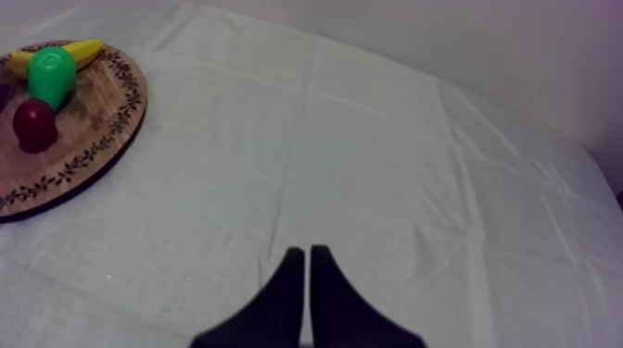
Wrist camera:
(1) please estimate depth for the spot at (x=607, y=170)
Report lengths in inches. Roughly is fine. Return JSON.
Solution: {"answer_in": 27}
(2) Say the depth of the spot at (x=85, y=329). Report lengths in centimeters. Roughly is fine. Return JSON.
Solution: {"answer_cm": 20}
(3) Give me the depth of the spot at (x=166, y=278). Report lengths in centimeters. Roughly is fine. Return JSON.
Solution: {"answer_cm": 25}
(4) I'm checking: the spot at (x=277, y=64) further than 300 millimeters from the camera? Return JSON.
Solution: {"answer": true}
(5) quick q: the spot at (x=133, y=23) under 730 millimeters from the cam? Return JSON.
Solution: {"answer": true}
